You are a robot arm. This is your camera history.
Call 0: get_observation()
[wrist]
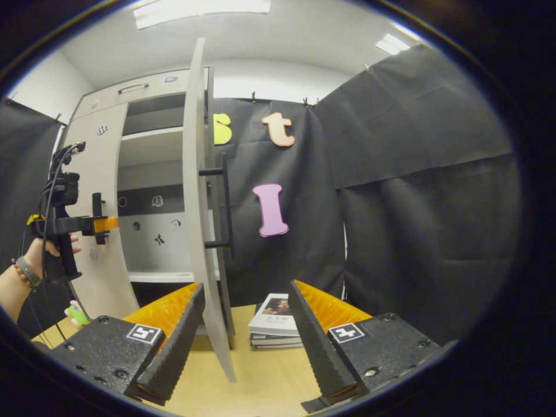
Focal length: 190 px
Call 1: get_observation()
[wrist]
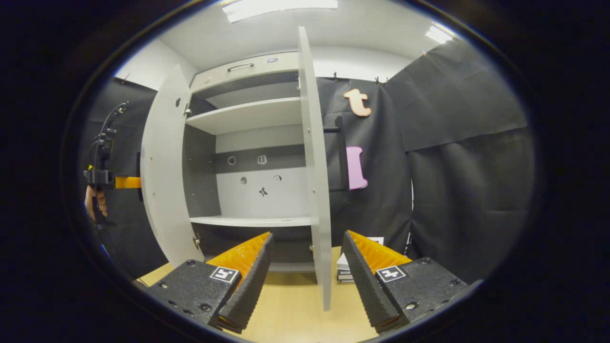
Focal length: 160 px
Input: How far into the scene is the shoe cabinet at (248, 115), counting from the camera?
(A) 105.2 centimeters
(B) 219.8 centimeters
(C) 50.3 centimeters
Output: C
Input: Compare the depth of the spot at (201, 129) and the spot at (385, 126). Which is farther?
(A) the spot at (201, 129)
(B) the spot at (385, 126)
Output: B
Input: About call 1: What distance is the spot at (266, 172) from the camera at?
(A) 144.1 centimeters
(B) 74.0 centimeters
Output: B
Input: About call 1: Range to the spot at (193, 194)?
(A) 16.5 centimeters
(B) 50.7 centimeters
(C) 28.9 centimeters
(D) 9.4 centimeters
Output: B
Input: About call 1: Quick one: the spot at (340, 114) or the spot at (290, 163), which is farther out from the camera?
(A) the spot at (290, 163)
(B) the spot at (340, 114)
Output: B
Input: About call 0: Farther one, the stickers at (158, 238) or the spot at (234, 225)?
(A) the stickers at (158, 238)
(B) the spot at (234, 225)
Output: B
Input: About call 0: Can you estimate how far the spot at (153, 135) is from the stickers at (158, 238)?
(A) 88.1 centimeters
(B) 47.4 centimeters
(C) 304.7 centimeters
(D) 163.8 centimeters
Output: B
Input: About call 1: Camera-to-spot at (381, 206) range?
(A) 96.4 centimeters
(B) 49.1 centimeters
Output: A
